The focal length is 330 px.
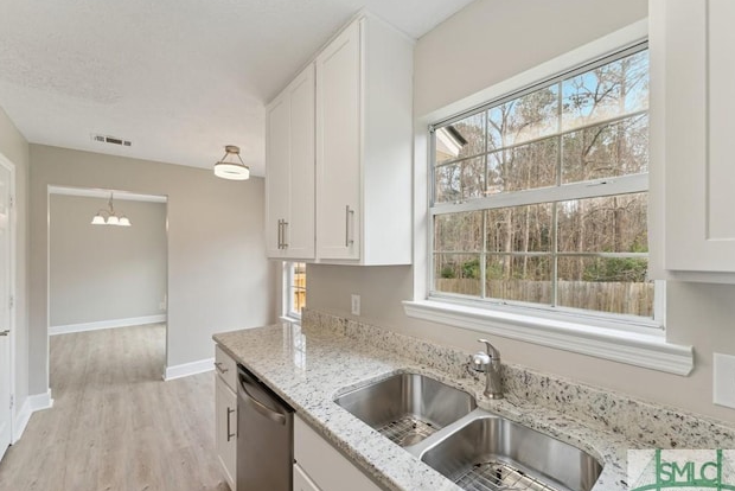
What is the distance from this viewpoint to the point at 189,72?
1.87 metres

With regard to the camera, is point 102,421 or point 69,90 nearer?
point 69,90

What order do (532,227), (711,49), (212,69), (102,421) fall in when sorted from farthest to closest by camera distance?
1. (102,421)
2. (212,69)
3. (532,227)
4. (711,49)

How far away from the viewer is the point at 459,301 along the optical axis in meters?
1.51

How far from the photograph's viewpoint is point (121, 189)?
344cm

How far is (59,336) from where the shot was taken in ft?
17.6

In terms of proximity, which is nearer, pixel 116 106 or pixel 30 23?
pixel 30 23

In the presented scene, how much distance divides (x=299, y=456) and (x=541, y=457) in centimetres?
78

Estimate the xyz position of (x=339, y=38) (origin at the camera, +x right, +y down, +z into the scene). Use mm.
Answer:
(-129, -969, 1532)

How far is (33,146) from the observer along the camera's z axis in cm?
302

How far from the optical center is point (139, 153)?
3380 mm

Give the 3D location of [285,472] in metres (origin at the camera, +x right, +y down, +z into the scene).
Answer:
(-0.30, 0.83, 1.19)

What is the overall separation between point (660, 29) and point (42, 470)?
365cm

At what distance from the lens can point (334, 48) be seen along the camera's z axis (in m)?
1.56

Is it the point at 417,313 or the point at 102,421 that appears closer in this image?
the point at 417,313

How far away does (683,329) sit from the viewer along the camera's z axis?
2.84 ft

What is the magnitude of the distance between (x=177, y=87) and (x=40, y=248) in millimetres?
2296

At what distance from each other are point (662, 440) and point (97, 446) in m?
3.27

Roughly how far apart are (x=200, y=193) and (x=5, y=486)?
2.87 m

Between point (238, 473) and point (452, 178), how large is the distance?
5.86 ft

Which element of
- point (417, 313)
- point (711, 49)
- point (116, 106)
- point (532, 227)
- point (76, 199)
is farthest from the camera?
point (76, 199)

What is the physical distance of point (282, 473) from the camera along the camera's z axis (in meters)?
1.20

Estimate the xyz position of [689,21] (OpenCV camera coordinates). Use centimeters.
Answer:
(65, -45, 66)
